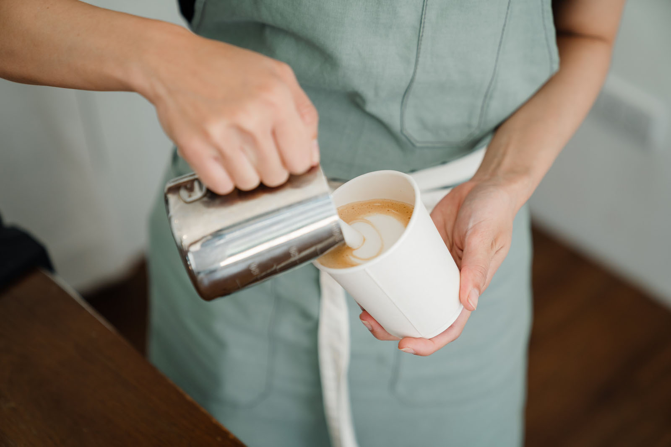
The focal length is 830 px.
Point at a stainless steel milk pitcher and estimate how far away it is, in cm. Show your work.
Position in the image: (250, 229)
Endpoints: (176, 240), (337, 217)
Apparent span = sqrt((337 - 176)^2 + (240 - 217)^2) = 163 px
Physical span ≈ 11.0 cm
Distance = focal length * physical span / apparent span = 830 * 11.0 / 163 = 56.0 cm
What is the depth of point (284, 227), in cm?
56.7
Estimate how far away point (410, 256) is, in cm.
58.2
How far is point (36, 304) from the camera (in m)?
0.719
